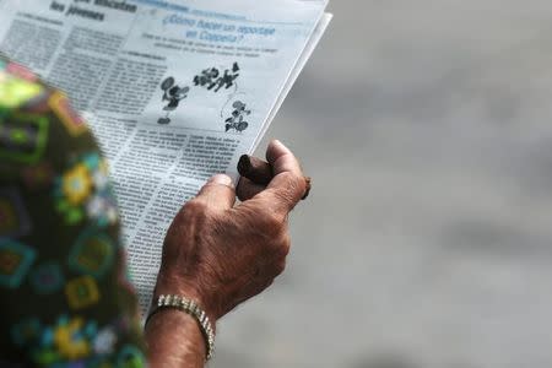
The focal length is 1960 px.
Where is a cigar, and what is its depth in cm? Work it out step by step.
Location: (263, 172)
Opposite edges: (238, 163), (309, 189)
Apparent span = sqrt((309 - 238)^2 + (189 - 163)^2) = 76 px
Physical span: about 5.8 cm
Depth = focal length * physical span / apparent span = 1960 * 5.8 / 76 = 149.6 cm
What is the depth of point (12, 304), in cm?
104.2
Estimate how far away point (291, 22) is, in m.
1.535
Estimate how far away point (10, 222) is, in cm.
104.2
